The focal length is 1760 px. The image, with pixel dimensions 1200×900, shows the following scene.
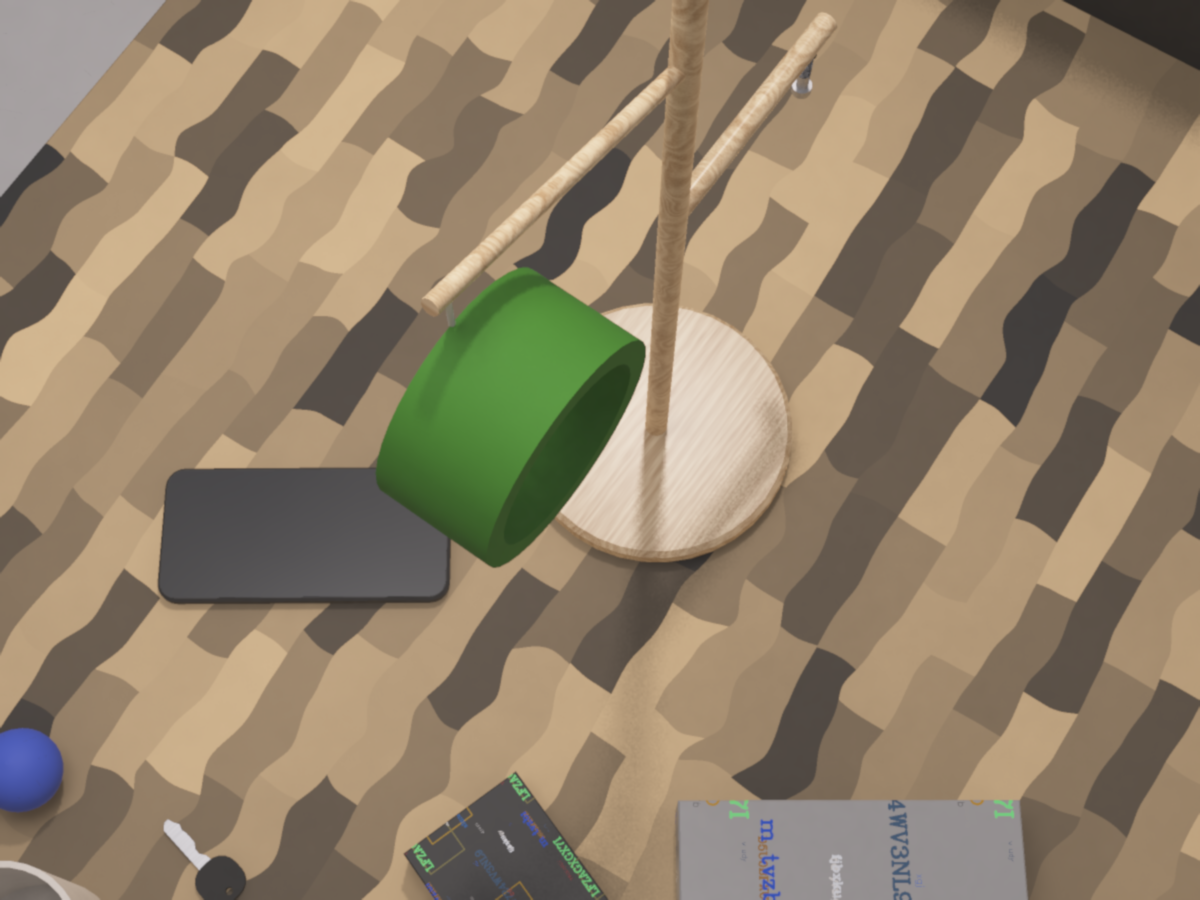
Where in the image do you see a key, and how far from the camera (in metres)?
(211, 869), 0.914 metres

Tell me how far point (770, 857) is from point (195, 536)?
0.36 meters

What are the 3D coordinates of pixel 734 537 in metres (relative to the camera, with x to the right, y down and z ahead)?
(0.074, 0.048, 0.971)

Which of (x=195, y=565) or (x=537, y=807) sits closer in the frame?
(x=537, y=807)

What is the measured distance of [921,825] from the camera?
88.8 centimetres

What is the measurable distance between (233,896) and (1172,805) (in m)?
0.49

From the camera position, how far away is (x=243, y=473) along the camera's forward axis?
0.98m

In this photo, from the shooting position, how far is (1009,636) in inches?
37.77

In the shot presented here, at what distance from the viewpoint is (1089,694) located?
948 millimetres

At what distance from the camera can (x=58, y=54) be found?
2.19 metres

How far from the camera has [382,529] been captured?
97.2cm

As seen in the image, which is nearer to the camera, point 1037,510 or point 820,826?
point 820,826

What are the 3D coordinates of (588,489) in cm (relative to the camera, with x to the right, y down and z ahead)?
(-0.6, 2.2, 97.4)

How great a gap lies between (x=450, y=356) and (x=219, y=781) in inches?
17.04

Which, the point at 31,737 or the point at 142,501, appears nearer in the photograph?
the point at 31,737

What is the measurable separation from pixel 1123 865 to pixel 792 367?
0.32 m

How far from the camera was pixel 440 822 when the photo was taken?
3.036 ft

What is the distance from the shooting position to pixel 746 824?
2.915 feet
